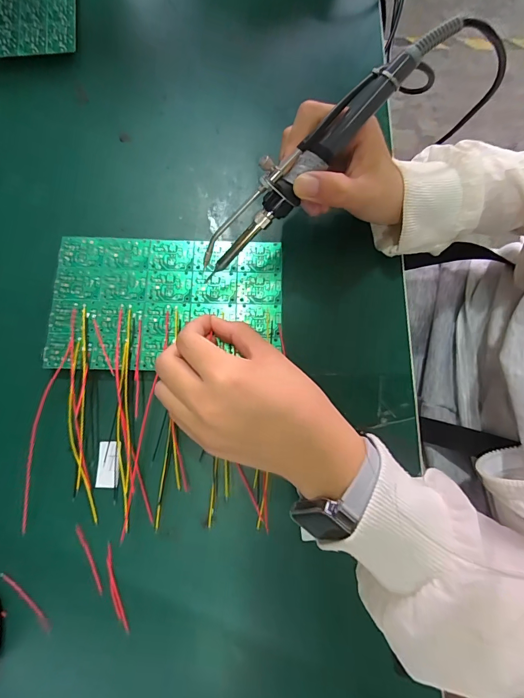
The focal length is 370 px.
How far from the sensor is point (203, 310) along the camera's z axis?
0.282 meters

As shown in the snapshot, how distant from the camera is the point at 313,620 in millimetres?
290

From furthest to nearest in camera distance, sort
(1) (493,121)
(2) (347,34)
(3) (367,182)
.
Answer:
(1) (493,121), (2) (347,34), (3) (367,182)

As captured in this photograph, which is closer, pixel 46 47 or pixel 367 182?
pixel 367 182

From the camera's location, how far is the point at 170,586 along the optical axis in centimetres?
27.9

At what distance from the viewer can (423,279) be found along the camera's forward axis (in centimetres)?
43.5

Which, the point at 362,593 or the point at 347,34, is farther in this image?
the point at 347,34

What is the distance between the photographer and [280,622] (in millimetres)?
286

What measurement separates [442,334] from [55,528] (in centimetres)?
38.4

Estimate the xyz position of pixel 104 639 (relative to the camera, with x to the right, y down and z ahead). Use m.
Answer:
(-0.104, 0.181, 0.273)

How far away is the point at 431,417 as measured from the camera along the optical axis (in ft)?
1.317

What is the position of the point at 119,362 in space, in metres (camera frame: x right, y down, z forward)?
(-0.106, 0.004, 0.275)

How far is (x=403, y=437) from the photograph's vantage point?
29.4 centimetres

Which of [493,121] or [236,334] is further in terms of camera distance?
[493,121]

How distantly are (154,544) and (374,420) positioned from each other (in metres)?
0.179

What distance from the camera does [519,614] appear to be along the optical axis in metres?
0.218

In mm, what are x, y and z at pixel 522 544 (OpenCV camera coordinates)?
(169, 120, 274)

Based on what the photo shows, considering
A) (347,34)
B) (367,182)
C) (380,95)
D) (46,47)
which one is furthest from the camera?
(347,34)

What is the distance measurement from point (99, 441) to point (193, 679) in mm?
160

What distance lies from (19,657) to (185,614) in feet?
0.358

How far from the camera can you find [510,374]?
313 millimetres

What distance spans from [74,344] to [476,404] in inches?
14.46

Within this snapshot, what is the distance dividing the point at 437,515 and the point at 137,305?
239mm
